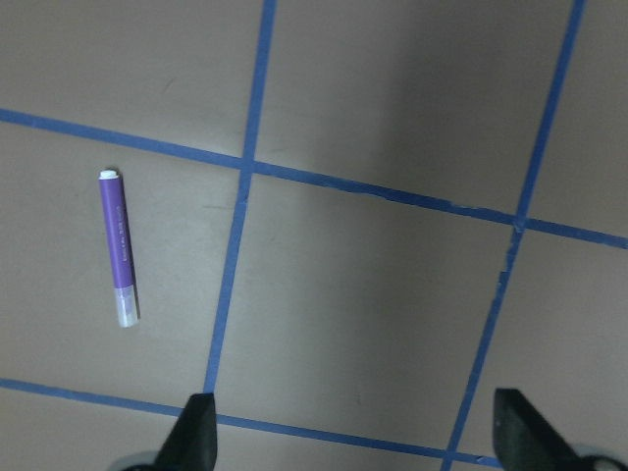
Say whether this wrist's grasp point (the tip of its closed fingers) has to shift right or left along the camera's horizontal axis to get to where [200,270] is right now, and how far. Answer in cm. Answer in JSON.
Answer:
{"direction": "left", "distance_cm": 11.3}

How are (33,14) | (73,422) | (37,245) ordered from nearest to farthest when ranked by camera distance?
(33,14), (37,245), (73,422)

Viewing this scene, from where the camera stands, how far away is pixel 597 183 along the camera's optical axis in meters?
0.394

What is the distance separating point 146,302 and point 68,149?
142 mm

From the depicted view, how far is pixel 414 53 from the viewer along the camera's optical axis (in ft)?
1.193

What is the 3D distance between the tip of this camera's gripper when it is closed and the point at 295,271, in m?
0.243

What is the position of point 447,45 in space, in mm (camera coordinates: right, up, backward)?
(105, 153, -364)

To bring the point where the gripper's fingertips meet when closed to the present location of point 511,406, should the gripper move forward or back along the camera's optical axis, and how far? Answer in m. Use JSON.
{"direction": "back", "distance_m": 0.029}

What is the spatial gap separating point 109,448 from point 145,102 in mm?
321

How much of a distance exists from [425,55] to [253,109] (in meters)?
0.144

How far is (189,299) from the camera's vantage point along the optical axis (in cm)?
40.1

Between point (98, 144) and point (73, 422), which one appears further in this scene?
point (73, 422)

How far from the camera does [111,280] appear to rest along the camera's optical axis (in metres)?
0.393

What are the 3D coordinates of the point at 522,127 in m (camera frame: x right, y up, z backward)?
(0.172, 0.092, -0.381)

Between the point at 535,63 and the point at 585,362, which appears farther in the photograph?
the point at 585,362

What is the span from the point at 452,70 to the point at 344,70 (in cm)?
8.8

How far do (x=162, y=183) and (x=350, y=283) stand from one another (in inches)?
7.16

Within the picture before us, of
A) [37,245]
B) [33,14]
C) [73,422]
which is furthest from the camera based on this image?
[73,422]

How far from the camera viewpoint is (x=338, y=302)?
408mm

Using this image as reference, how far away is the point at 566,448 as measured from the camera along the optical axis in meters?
0.111

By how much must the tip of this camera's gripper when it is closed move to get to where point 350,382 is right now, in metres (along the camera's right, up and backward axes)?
(0.019, -0.078, -0.266)

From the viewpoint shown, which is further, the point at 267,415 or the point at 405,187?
the point at 267,415

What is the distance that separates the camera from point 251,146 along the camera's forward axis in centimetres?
37.4

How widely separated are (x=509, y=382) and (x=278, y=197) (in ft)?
0.923

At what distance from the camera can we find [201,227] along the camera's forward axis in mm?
386

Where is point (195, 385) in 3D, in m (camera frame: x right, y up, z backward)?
(-0.111, -0.136, -0.419)

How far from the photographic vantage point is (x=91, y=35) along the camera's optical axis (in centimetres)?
35.0
